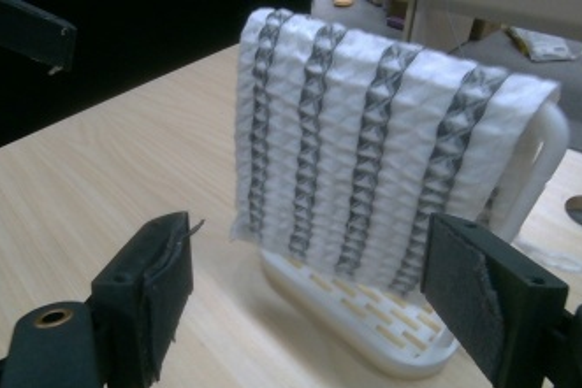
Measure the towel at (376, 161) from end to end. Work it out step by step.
Physical span ≈ 13.8 cm
Edge pixels: (236, 123), (494, 193)
Span in pixels = √((494 − 236)² + (193 − 123)²) = 267 px
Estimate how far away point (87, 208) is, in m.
0.388
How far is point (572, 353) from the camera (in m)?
0.061
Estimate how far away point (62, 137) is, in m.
0.479
